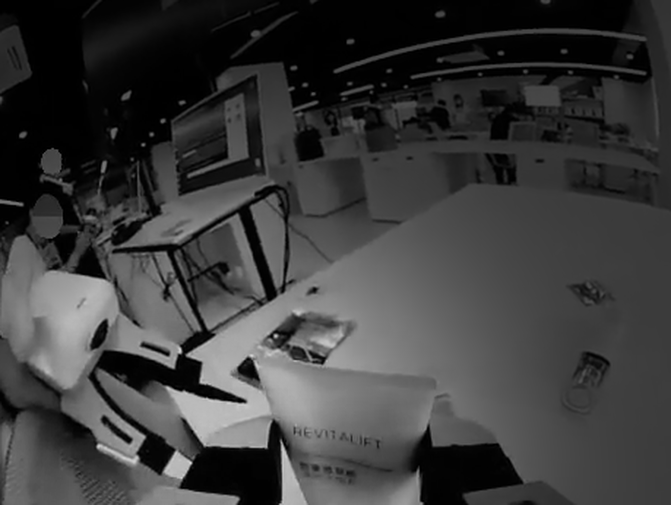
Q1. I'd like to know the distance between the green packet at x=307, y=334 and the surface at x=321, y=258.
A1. 224.5 cm

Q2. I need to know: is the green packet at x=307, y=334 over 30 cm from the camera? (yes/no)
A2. yes

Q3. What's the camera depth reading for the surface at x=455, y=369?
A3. 29.9 cm

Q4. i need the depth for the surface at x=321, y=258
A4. 265.8 cm

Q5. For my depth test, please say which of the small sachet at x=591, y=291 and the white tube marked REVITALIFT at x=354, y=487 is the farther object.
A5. the small sachet

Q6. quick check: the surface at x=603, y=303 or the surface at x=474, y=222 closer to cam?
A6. the surface at x=603, y=303

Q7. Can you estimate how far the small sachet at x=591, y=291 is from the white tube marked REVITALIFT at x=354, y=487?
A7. 46.2 cm

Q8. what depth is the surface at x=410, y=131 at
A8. 432.2 cm

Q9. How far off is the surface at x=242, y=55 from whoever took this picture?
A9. 398.7 cm

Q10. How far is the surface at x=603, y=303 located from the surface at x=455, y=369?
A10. 26.3 cm

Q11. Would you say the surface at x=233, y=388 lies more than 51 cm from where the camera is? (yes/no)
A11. no

